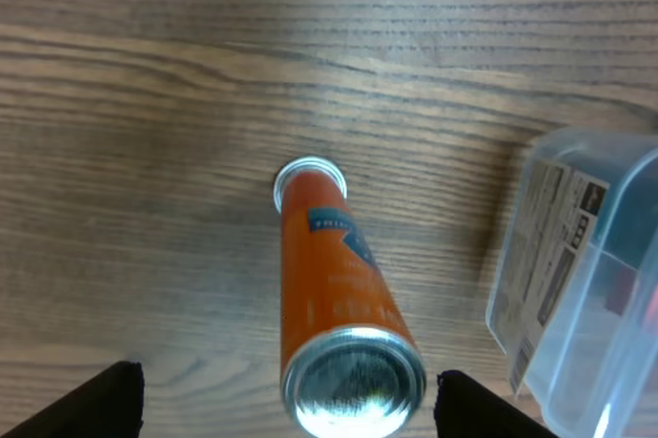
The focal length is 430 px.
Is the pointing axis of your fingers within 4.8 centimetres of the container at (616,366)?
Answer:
nope
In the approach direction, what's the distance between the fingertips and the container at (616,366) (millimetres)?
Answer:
28
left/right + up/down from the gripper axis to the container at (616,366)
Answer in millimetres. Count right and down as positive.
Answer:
(102, 21)
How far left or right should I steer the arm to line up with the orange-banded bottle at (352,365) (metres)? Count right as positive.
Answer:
0.013
